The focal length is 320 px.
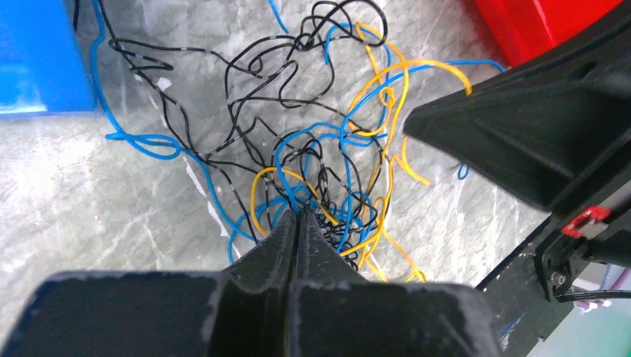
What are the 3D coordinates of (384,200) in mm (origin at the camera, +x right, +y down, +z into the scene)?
(50, 14, 230)

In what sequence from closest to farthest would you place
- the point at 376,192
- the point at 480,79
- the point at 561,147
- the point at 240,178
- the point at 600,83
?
the point at 600,83 < the point at 561,147 < the point at 240,178 < the point at 376,192 < the point at 480,79

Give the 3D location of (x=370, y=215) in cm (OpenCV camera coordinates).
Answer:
(3.9, 2.5, 22.8)

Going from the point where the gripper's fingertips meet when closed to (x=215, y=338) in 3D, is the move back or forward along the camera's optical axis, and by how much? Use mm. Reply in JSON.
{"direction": "back", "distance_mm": 115}

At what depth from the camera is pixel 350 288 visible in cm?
3.3

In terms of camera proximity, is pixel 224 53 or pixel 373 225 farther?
pixel 373 225

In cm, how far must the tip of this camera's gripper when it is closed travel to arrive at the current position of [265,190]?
4.9

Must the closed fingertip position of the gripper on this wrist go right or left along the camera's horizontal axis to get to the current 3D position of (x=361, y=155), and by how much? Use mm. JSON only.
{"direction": "right", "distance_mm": 38}

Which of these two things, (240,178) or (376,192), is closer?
(240,178)

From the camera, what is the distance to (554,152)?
0.140 meters

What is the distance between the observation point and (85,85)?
0.093 meters

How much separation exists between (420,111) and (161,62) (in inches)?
5.27

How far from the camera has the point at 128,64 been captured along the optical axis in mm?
152

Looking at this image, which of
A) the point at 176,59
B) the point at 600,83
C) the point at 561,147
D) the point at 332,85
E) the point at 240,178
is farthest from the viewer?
the point at 332,85

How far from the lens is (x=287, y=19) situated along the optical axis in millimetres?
186

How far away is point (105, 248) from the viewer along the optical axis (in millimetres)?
156

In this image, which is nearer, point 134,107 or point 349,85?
point 134,107

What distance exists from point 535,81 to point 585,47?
20 mm

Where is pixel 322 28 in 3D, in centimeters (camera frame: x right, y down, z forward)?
(0.5, -9.3, 19.6)

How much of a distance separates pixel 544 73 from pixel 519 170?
0.047 metres

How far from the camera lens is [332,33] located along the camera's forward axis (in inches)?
7.87

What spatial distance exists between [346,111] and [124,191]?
13.6 cm

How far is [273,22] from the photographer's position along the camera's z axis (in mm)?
182

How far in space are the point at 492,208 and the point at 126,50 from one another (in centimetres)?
30.2

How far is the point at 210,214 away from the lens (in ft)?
0.583

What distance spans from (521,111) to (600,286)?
358 mm

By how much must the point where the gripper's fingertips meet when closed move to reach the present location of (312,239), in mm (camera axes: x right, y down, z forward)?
(5, 2, -43)
